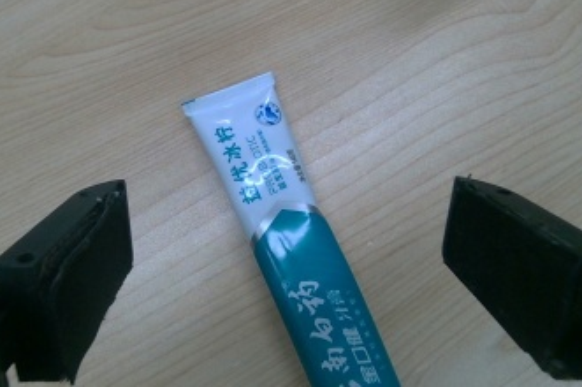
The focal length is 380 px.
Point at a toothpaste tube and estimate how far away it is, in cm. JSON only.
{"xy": [238, 118], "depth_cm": 17.7}
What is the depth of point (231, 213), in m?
0.182
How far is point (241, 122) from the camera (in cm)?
17.6
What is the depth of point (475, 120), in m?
0.179
